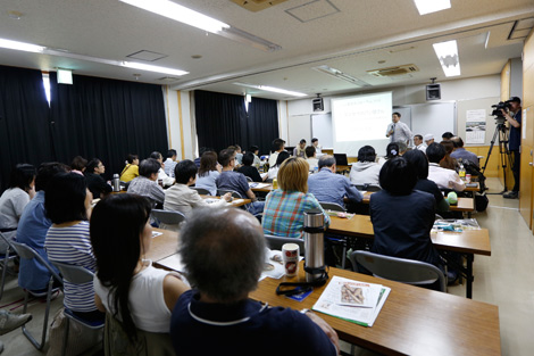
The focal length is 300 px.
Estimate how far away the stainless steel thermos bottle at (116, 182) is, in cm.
485.5
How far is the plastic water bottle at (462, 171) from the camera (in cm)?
413.7
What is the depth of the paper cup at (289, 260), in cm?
146.3
